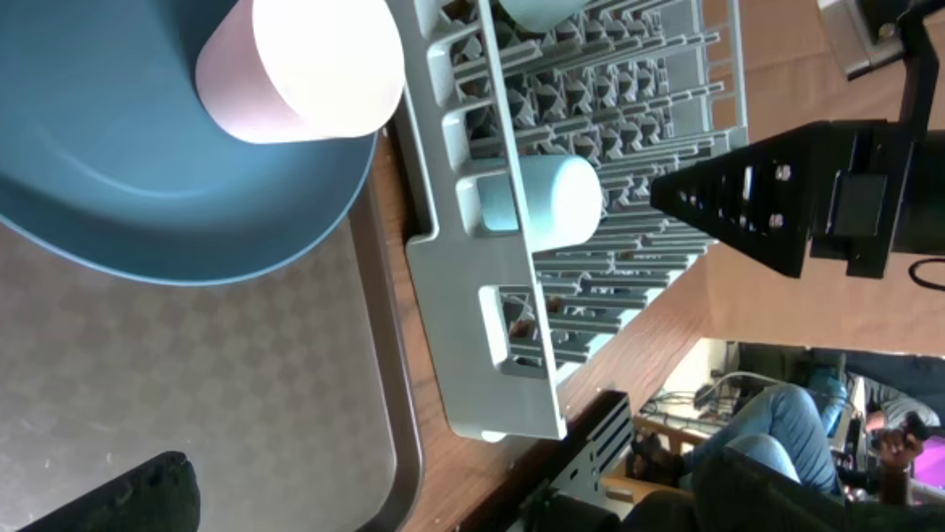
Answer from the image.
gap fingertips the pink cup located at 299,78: 177 mm
